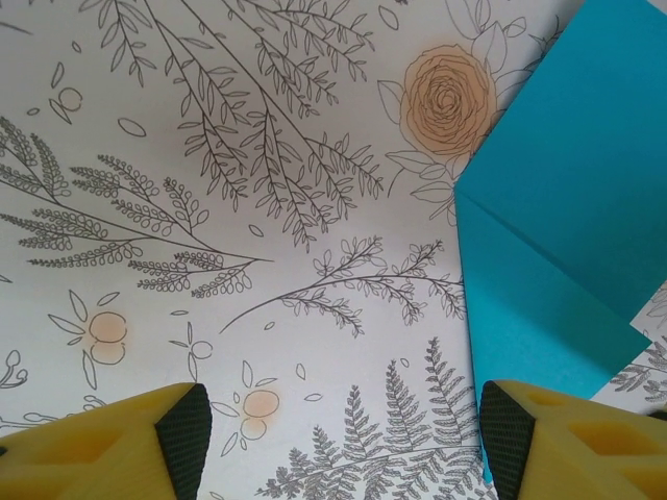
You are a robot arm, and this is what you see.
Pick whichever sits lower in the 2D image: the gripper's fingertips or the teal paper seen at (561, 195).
the gripper's fingertips
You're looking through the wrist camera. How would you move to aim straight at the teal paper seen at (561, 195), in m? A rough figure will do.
right by 0.09 m, up by 0.02 m
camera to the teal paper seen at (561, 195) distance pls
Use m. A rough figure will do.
0.16 m
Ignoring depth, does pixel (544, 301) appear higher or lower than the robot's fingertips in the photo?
higher
